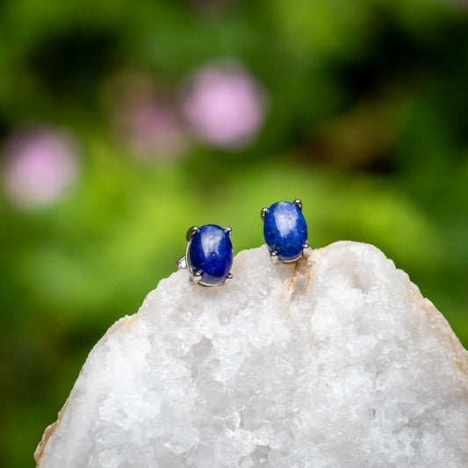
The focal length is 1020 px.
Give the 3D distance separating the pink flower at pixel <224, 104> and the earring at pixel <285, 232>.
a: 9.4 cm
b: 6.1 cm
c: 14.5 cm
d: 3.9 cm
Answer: c
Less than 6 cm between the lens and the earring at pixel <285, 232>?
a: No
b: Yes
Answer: a
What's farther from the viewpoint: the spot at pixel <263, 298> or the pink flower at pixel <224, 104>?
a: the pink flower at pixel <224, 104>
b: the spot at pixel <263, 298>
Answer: a
